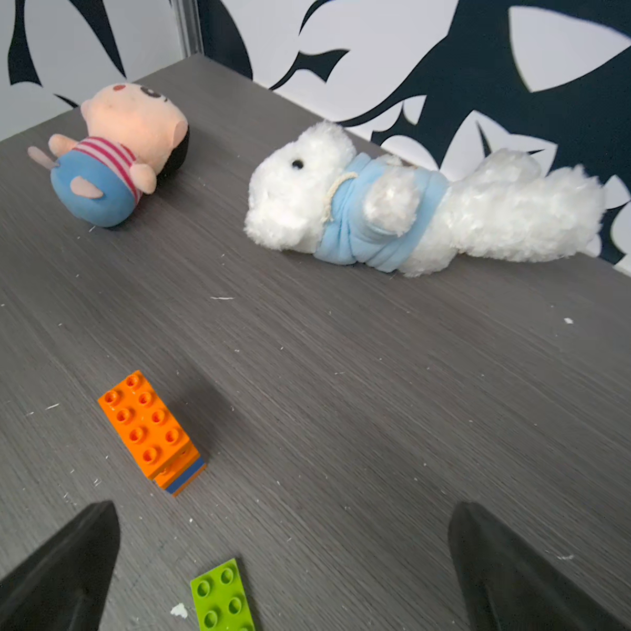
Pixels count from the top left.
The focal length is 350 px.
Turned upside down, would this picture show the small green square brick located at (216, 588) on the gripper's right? Yes
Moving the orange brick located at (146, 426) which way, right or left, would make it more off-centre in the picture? Left
